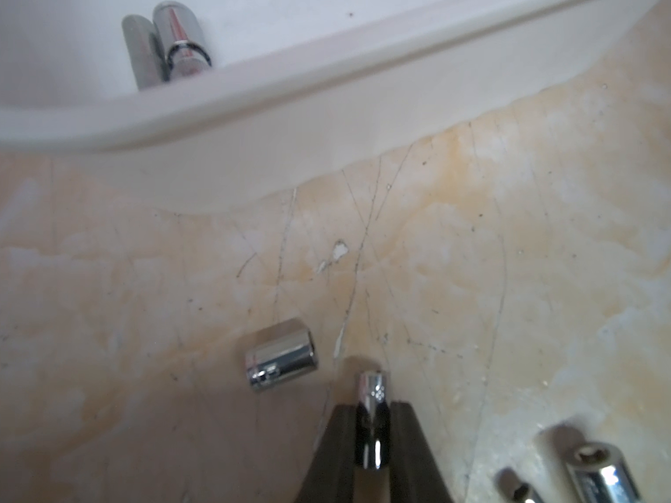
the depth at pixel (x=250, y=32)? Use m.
0.140 m
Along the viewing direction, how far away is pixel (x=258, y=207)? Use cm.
12.1 cm
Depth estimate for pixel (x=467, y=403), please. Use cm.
9.9 cm
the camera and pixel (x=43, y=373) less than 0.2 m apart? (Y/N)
Y
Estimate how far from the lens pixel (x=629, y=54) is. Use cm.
13.4 cm
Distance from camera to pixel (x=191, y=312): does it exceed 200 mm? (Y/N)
N
